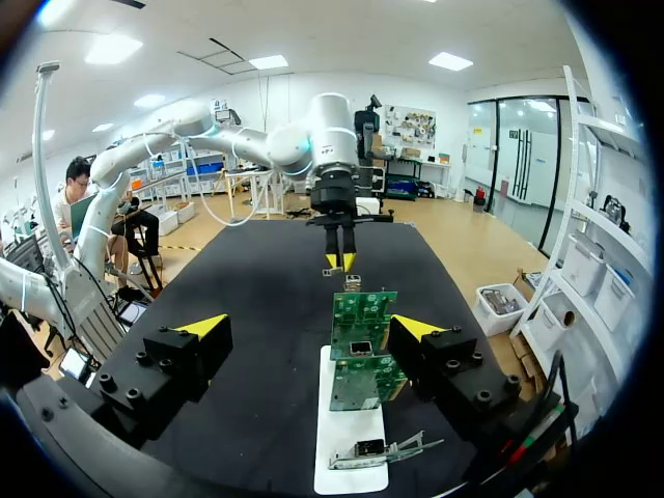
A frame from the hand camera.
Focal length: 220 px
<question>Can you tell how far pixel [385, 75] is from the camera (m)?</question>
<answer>3.09 m.</answer>
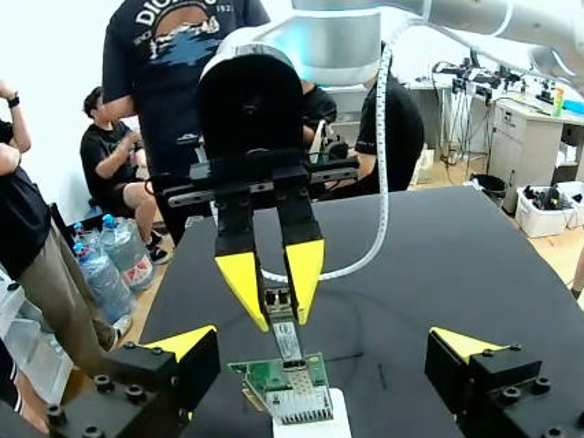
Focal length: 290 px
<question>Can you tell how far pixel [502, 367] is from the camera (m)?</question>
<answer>0.05 m.</answer>
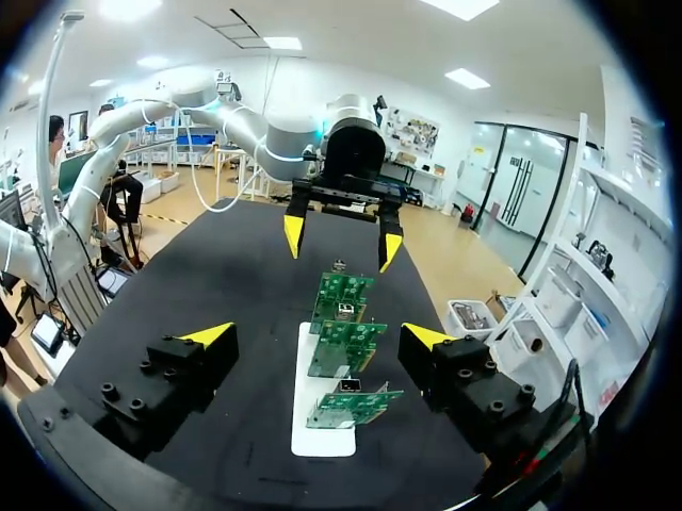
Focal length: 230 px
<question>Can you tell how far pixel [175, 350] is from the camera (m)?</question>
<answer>0.06 m.</answer>
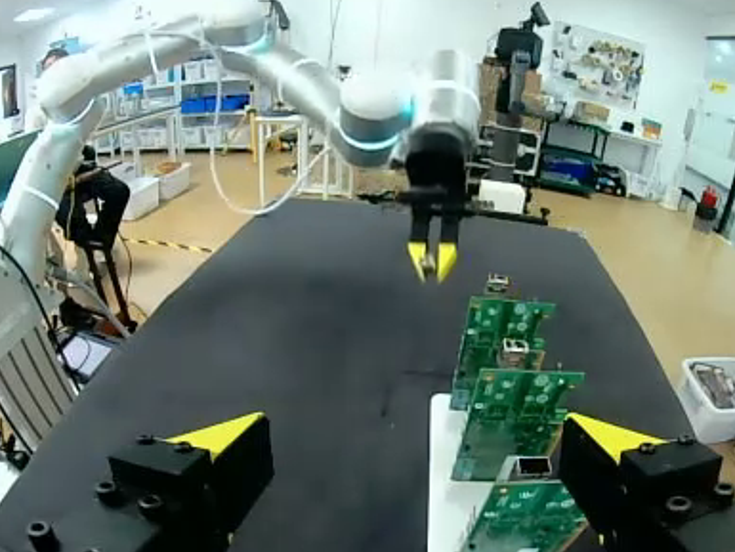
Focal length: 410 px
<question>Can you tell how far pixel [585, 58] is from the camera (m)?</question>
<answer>3.33 m.</answer>
